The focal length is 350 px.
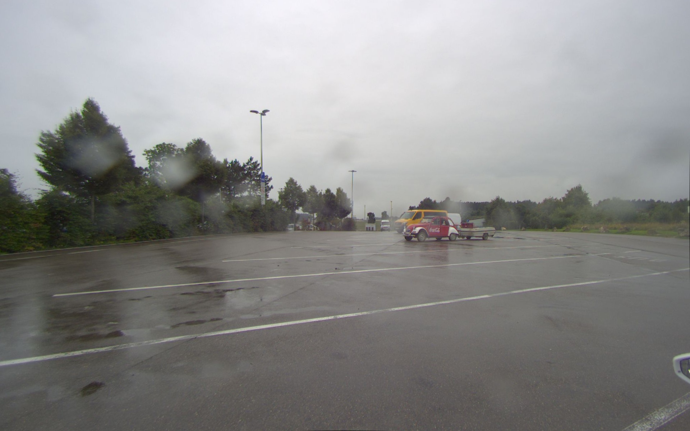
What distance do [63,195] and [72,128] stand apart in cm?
297

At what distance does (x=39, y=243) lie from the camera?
14051 mm

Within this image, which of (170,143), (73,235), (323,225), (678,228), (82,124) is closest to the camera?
(73,235)

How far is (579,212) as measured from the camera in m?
68.7

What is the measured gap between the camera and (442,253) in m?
21.7

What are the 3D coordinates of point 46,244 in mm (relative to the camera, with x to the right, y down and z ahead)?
(-12697, 1088, 14945)

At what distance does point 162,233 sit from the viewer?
20147 millimetres

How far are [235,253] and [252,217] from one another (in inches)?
679

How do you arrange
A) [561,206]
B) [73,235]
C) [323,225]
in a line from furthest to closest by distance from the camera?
1. [561,206]
2. [323,225]
3. [73,235]

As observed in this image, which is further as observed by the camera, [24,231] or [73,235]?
[73,235]

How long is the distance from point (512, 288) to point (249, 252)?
9061 millimetres

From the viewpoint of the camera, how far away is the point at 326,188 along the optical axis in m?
49.6

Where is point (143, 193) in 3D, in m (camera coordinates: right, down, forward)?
(-11.04, -1.29, 19.19)

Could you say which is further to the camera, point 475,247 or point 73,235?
point 475,247

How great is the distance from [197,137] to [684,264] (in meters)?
25.4

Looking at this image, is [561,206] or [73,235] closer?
[73,235]

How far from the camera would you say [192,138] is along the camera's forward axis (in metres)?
24.0

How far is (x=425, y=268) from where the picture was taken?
9.69 m

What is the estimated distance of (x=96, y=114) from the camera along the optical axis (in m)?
16.4

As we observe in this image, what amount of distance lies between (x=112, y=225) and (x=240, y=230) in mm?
10088

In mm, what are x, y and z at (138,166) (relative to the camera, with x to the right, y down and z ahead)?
(-35720, -8538, 60467)

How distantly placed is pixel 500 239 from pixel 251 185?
5020cm

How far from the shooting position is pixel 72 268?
1533 centimetres
